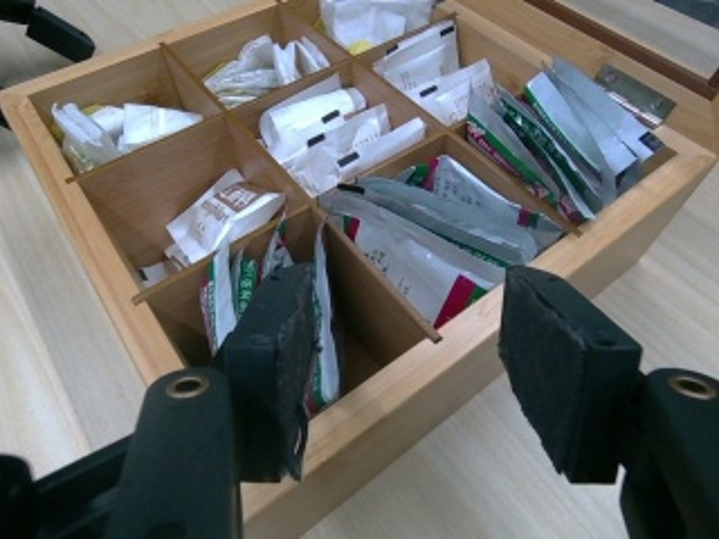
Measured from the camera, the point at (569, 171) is 18.5 cm away.
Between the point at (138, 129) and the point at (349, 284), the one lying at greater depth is the point at (138, 129).
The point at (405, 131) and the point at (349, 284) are 7.2 cm apart.
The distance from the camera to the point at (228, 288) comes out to 15.3 cm.
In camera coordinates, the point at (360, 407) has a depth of 14.1 cm.
